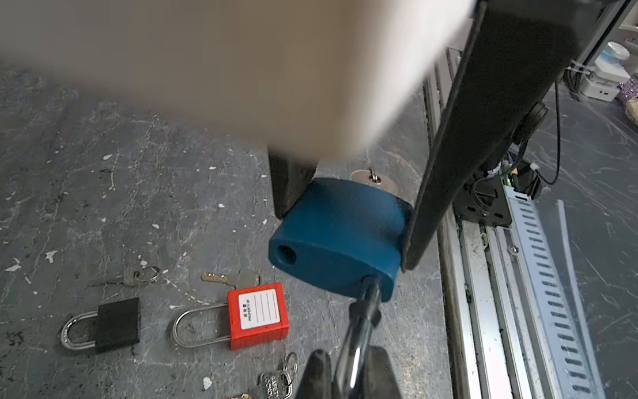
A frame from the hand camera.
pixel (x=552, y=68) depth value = 0.07 m.
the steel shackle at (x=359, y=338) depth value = 0.09 m.
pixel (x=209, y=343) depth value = 0.33 m.
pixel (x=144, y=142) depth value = 0.45 m.
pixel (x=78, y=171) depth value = 0.41 m.
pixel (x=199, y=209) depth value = 0.40 m.
